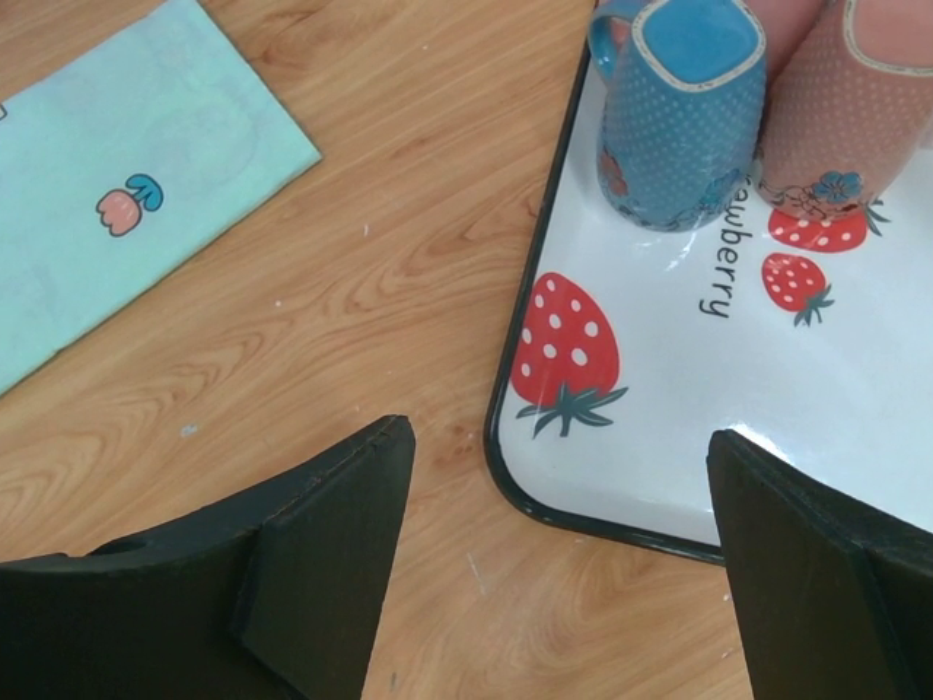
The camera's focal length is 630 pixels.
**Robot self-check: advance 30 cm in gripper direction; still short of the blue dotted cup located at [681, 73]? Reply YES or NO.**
NO

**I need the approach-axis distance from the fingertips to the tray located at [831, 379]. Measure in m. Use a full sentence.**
In the pointing direction, the distance still to close between the jaws and the tray located at [831, 379] is 0.121 m.

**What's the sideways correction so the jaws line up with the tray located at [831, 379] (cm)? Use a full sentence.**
The lateral offset of the tray located at [831, 379] from the gripper fingertips is 14.1 cm right.

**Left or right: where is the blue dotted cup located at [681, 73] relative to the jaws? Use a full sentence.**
To reach the blue dotted cup located at [681, 73], the hand has to go right.

